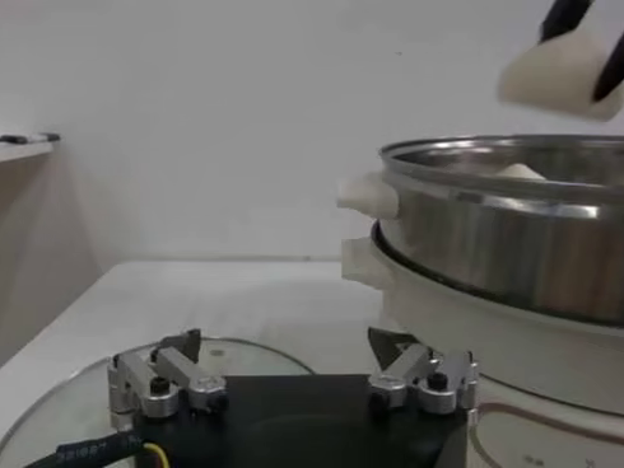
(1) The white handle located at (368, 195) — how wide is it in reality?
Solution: 43 mm
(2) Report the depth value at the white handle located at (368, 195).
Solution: 314 mm
